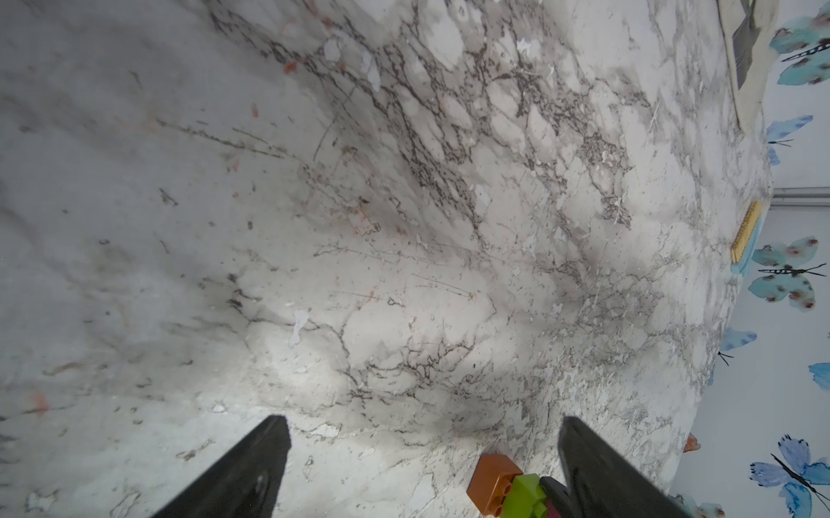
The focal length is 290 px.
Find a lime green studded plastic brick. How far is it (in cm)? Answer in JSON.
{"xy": [520, 500], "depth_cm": 20.6}
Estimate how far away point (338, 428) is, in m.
0.154
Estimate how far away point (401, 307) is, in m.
0.161
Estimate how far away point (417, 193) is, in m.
0.154
